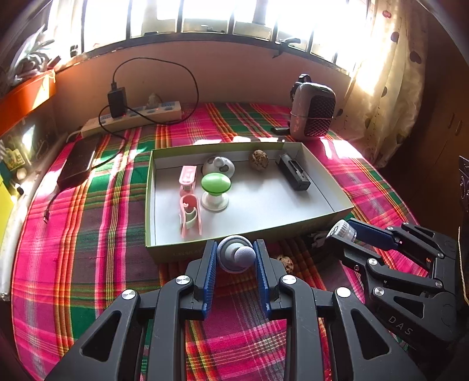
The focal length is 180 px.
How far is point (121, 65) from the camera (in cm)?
30.1
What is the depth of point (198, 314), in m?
0.065
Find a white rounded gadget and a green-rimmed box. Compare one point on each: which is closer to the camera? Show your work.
White rounded gadget: at (235, 251), depth ≈ 10.4 cm
Green-rimmed box: at (264, 208), depth ≈ 22.2 cm
Comparison: 10.4 < 22.2
Answer: white rounded gadget
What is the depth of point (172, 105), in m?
0.374
